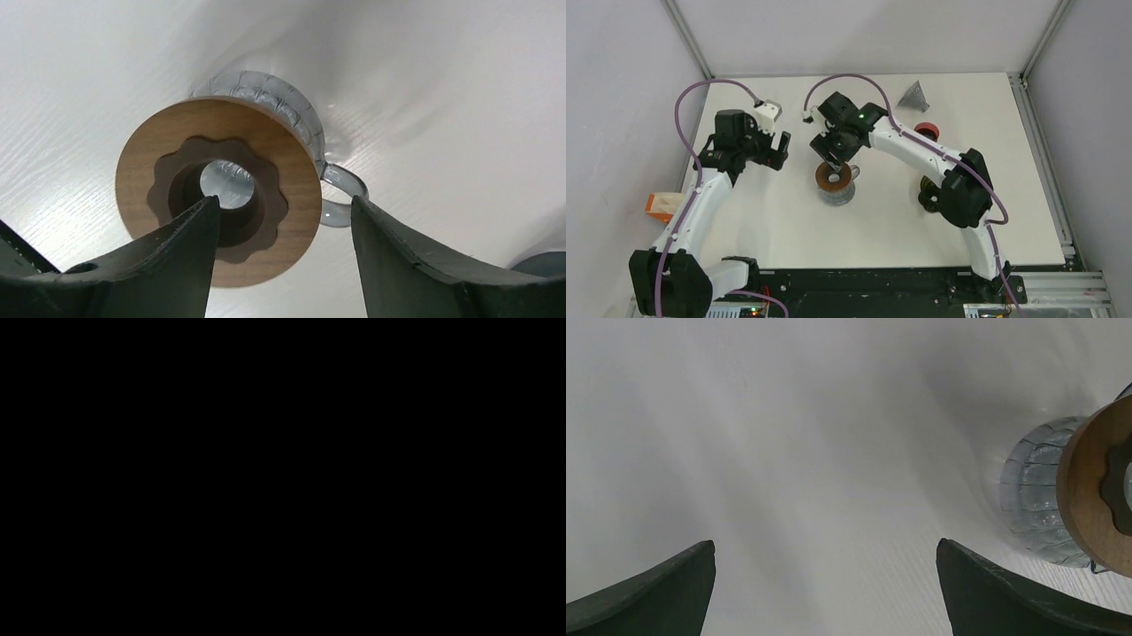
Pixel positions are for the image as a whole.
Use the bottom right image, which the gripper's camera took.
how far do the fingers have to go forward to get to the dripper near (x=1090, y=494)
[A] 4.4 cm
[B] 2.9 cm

[A] 4.4 cm

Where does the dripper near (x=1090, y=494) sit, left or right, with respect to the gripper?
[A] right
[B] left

[A] right

